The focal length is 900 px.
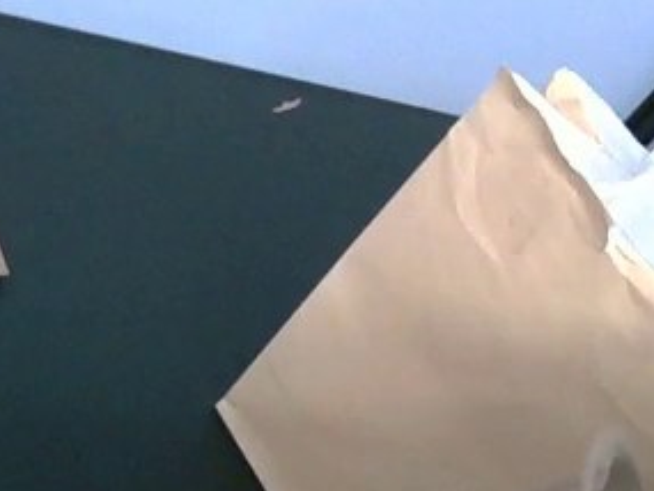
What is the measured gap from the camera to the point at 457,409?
419mm

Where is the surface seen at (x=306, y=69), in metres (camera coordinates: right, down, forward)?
(-0.018, -0.157, 0.838)

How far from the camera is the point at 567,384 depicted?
0.375 m

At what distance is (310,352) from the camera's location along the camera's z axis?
1.576ft

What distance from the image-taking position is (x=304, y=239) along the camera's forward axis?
0.675m

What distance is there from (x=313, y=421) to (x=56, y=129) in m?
0.287

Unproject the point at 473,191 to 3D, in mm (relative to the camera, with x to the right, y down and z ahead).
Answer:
(65, -23, 401)

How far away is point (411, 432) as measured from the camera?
1.444 ft

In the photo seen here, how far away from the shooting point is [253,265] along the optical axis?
0.633 metres

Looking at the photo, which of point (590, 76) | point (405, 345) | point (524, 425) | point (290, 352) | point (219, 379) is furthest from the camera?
point (590, 76)

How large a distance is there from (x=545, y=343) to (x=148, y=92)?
428 mm

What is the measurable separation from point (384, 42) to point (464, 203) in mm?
464

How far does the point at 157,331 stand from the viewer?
21.80 inches

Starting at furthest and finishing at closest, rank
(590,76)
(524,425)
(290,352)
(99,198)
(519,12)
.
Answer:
1. (590,76)
2. (519,12)
3. (99,198)
4. (290,352)
5. (524,425)

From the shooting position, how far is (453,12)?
0.835 metres

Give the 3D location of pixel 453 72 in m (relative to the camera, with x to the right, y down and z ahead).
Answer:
(0.124, -0.168, 0.897)

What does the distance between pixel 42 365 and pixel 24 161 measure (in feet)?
0.521

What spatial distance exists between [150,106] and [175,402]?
264 millimetres

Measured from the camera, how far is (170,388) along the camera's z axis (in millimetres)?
530

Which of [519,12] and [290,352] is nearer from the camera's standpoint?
[290,352]

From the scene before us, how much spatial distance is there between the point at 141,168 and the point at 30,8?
0.171 meters

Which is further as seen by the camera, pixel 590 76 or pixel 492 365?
pixel 590 76
